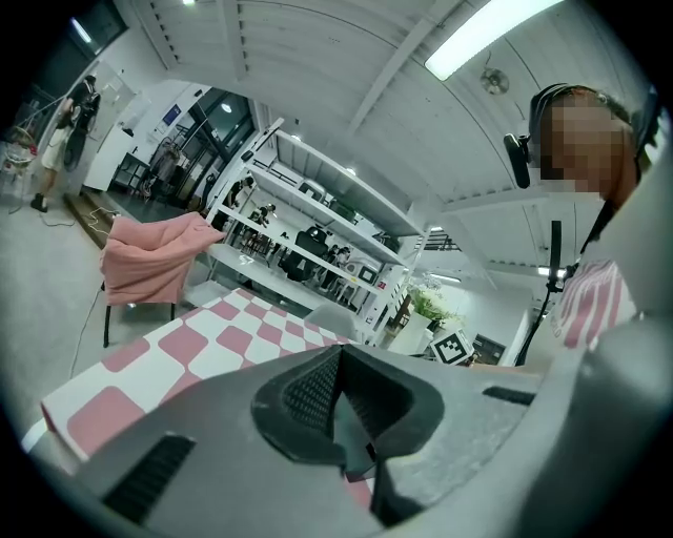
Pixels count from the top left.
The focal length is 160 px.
Can you tell how far the spot at (323, 226) is from the camera? A rough figure will do. Don't use digits.
one hundred ninety-three centimetres

Which has more distance from the camera: the spot at (321, 333) or the spot at (470, 303)?
the spot at (470, 303)

How much greater is the camera distance to the spot at (427, 201) than to the spot at (288, 317)? A rough figure will do. Don't use digits.
one hundred seventy-two centimetres

Is the spot at (353, 143) nearer the camera than the spot at (465, 327), or is it the reverse?
the spot at (353, 143)

